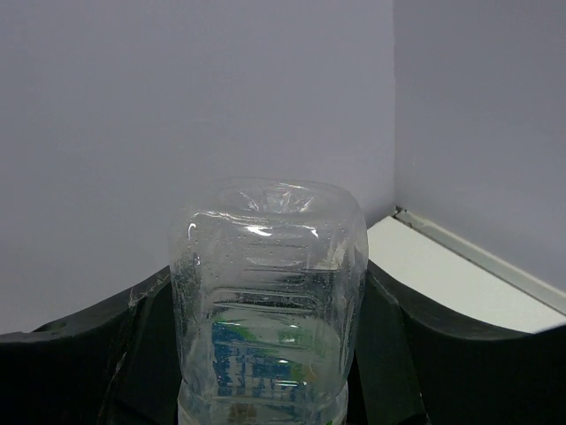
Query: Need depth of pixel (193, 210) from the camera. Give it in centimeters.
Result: Approx. 43.8 cm
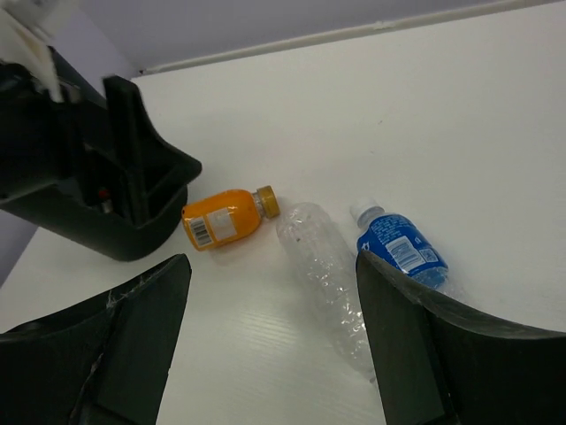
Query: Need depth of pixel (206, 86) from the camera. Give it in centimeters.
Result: Approx. 69.1 cm
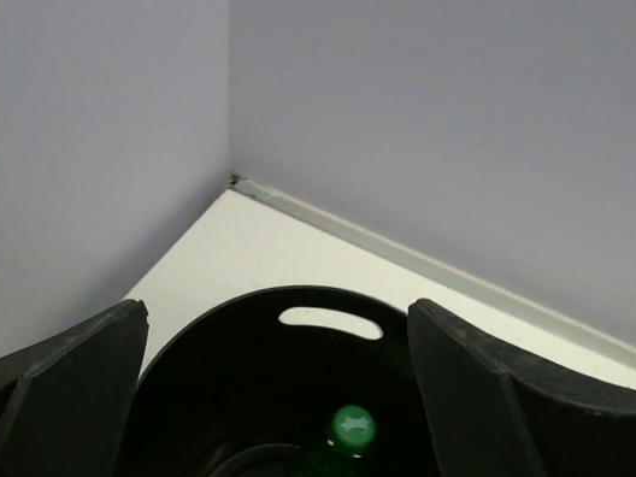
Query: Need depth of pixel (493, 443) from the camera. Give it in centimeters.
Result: Approx. 8.9 cm
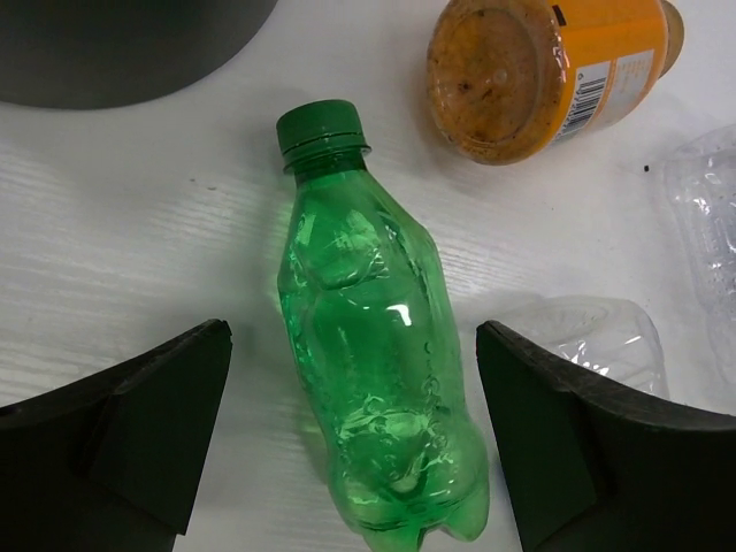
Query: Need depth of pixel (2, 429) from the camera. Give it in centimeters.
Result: Approx. 6.3 cm
